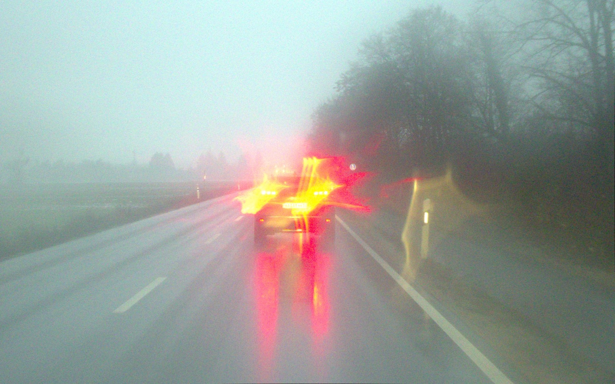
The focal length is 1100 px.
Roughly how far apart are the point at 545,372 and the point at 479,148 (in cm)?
3152

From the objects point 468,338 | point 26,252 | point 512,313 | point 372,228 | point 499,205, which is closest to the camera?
point 468,338

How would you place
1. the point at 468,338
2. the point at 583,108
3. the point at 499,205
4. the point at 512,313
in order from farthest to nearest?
the point at 499,205
the point at 583,108
the point at 512,313
the point at 468,338

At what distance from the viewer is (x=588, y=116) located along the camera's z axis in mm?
26191

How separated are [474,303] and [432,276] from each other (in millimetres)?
3712

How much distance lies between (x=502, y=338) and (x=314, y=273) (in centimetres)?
1154

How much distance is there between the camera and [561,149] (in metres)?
26.1

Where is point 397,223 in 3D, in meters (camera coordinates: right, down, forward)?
(1.66, 0.64, 19.68)

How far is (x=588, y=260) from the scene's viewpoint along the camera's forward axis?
22.2m

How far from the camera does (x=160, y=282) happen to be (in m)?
14.9

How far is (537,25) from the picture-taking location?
38.6 meters

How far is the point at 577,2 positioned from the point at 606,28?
515cm

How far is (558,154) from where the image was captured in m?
28.7

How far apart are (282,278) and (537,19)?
2076 centimetres

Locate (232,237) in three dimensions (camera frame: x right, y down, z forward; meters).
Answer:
(-1.51, 1.02, 22.58)

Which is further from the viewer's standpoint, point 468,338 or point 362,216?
point 362,216

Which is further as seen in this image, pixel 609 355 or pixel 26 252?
pixel 26 252

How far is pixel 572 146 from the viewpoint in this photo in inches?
1023

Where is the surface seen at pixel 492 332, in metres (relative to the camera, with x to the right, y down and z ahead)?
(1.88, 1.44, 11.00)

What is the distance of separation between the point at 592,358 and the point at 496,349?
897mm

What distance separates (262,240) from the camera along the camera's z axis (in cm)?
2261

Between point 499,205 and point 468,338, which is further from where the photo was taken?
point 499,205

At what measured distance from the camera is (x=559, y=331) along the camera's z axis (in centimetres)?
1125
